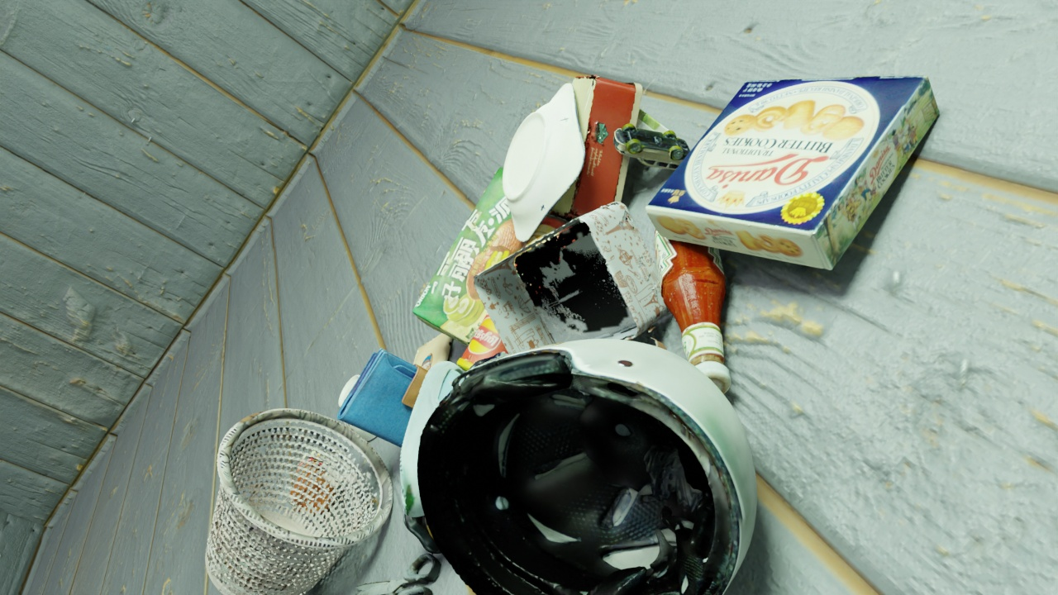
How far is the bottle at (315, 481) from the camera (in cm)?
116.6
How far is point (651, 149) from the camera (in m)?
0.852
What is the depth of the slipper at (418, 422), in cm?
86.2
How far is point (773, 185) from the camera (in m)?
0.641
